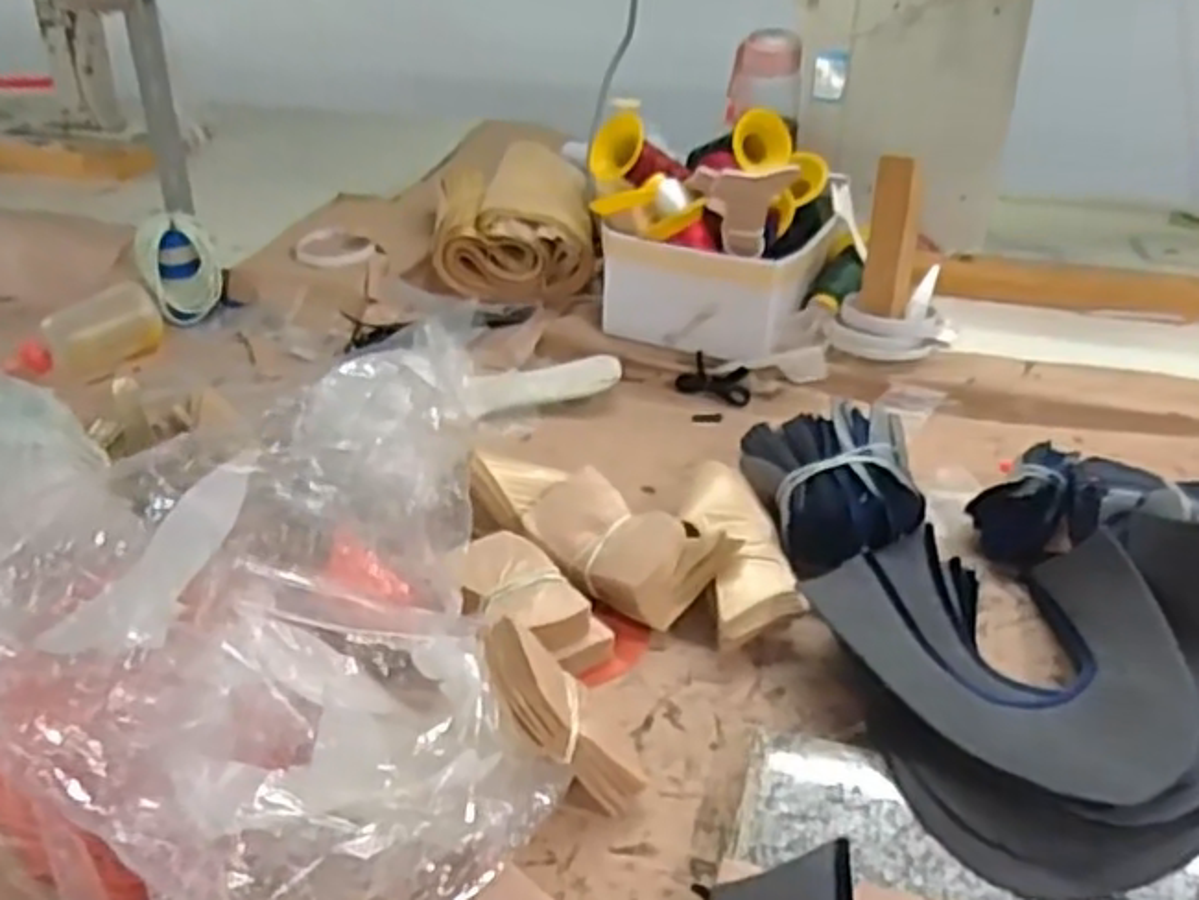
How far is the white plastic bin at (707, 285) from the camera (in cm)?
95.3
